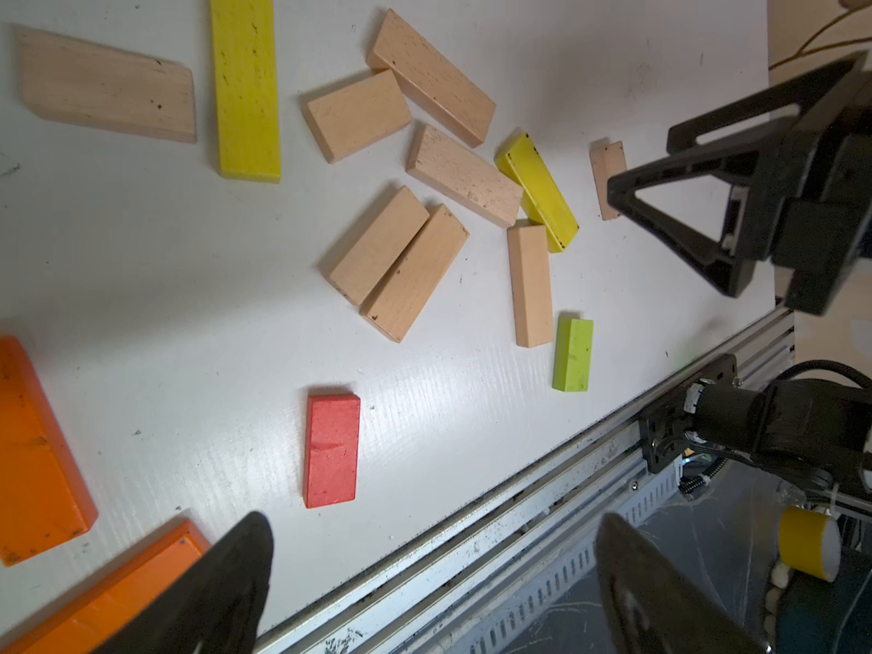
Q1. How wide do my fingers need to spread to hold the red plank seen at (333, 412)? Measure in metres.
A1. Around 0.029 m, I'd say.

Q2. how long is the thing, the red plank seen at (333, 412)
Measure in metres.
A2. Looks like 0.061 m.

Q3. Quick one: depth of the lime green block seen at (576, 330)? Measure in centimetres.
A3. Approximately 31.1 cm.

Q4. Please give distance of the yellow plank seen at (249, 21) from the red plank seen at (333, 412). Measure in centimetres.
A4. Roughly 19.6 cm in a straight line.

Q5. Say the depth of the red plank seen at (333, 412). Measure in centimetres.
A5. About 21.5 cm.

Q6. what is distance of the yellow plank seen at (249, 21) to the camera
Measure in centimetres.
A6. Maybe 18.2 cm.

